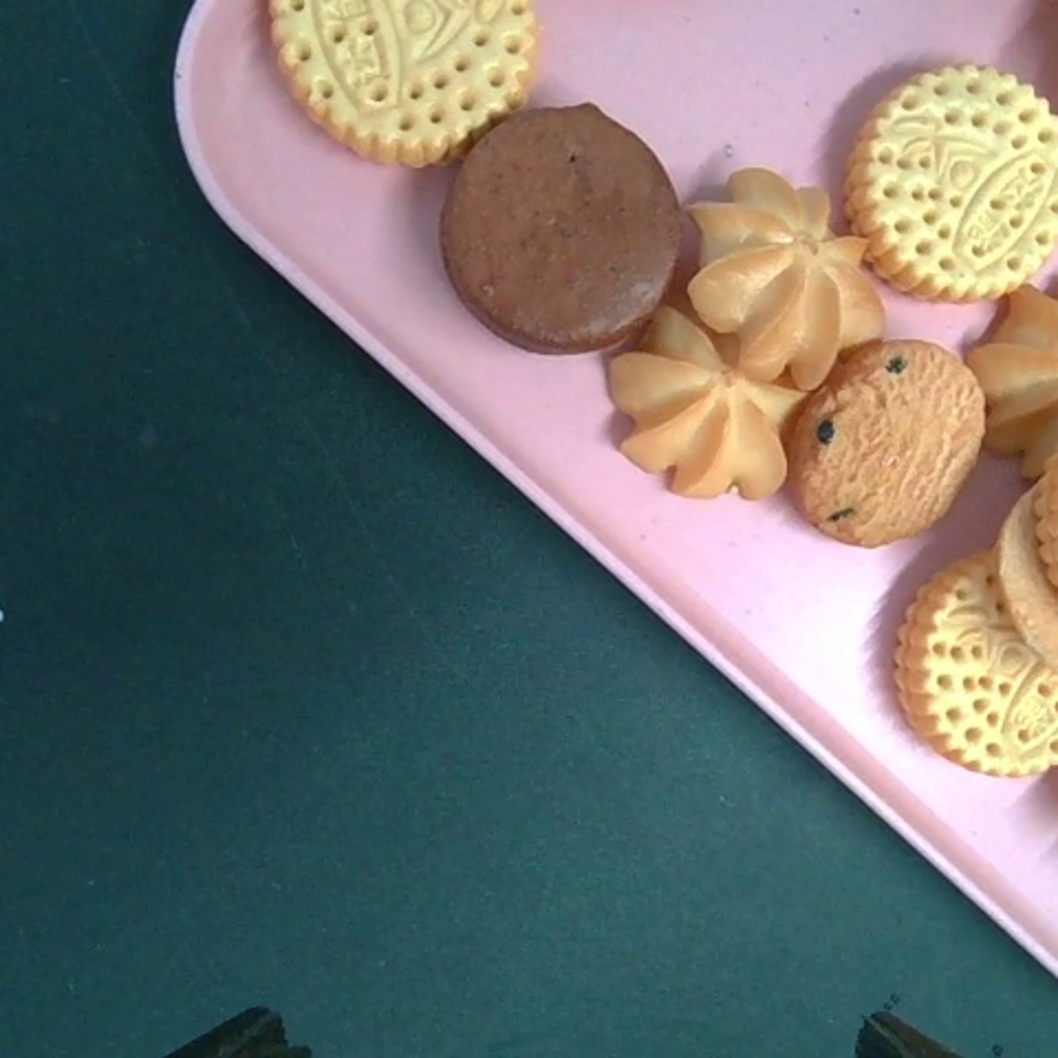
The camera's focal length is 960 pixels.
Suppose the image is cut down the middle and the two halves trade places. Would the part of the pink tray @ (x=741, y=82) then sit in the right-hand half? no
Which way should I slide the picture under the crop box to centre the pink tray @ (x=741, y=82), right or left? left
